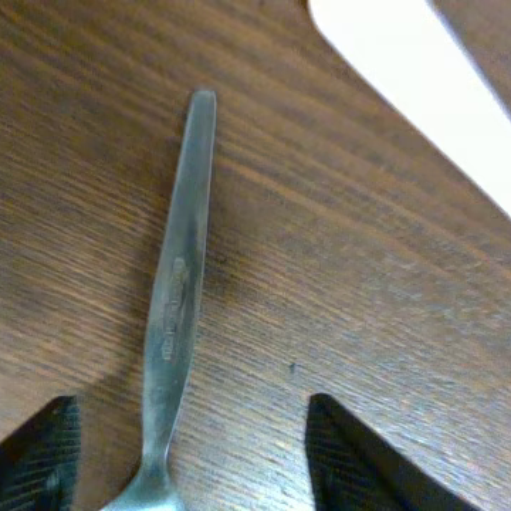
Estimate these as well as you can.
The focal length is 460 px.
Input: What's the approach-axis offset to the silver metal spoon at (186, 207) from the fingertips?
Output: Approximately 3.9 centimeters
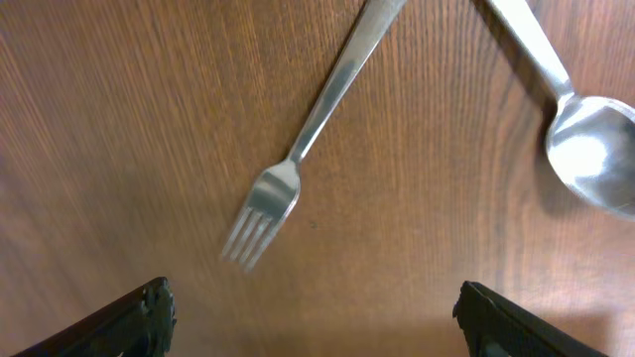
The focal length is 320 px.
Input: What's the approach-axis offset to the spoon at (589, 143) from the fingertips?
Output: Approximately 8.3 centimeters
